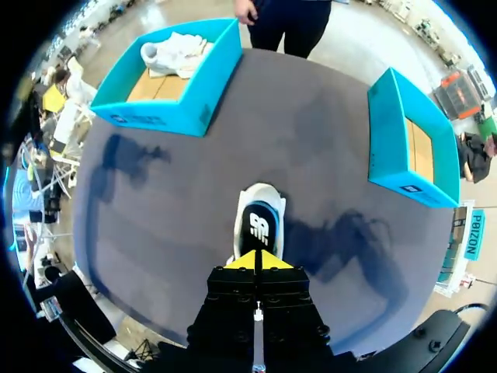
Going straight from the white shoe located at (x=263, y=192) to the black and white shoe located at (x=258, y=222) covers 0.047 m.
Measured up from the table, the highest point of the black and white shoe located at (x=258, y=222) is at 0.113 m.
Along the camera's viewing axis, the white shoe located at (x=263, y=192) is 0.230 m out.
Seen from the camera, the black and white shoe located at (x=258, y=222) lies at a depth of 0.242 m.
